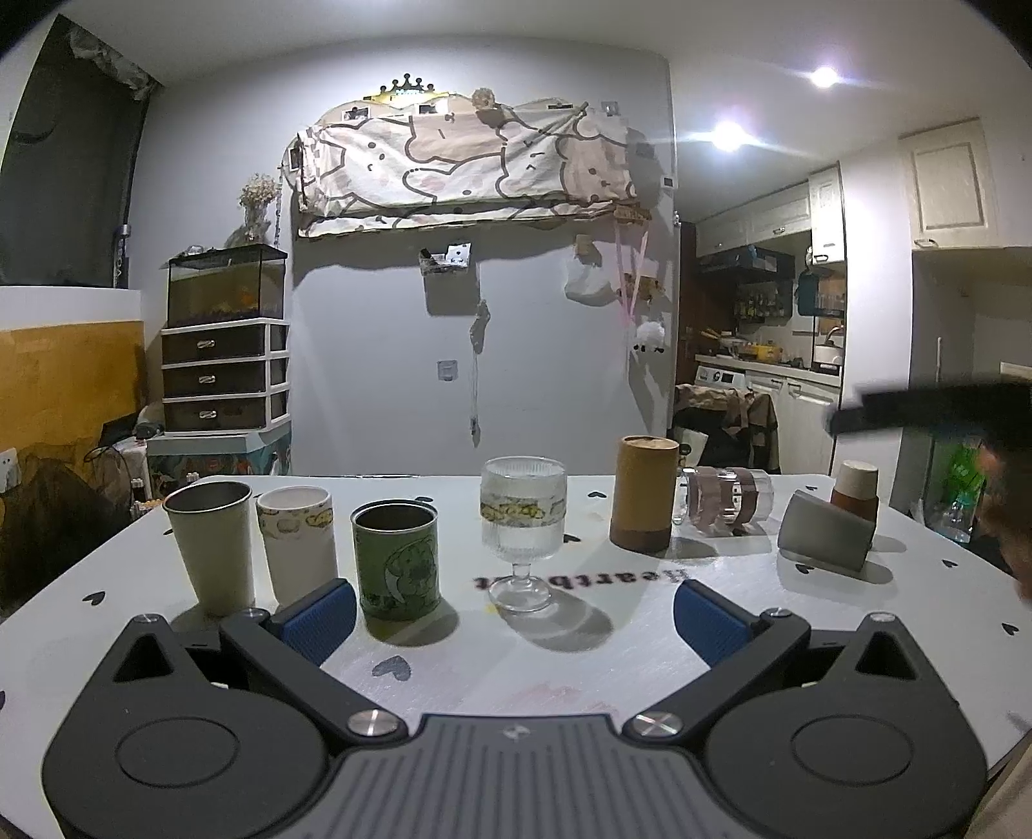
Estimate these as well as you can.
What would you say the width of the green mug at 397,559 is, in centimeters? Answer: Around 6.7cm
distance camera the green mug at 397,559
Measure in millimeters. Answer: Around 361mm
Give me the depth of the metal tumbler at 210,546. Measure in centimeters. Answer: Around 32.7cm
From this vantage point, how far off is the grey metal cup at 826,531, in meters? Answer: Around 0.459m
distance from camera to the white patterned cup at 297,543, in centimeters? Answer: Around 34.1cm
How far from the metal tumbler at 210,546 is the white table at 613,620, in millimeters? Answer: Around 337mm
